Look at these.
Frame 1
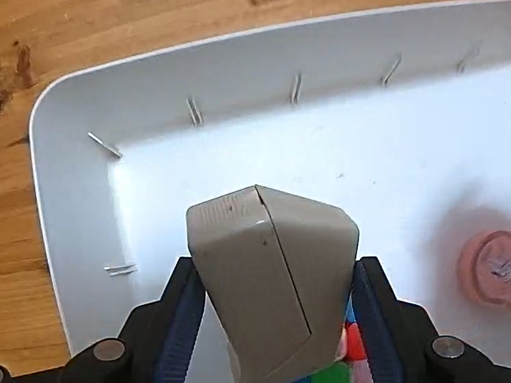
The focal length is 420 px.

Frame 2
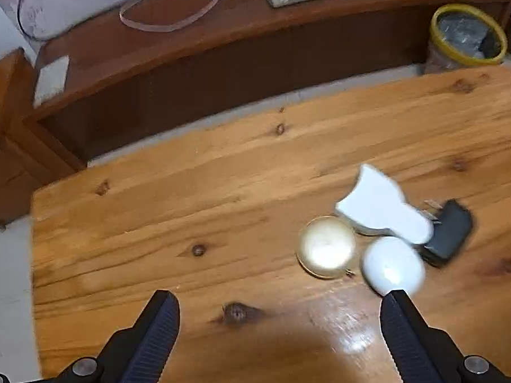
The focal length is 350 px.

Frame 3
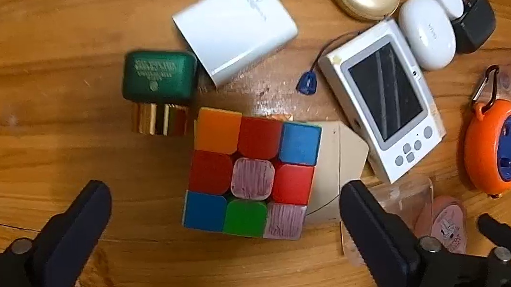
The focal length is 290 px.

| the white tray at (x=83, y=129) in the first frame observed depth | 198 millimeters. |
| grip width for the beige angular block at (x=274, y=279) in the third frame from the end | 43 millimeters. |
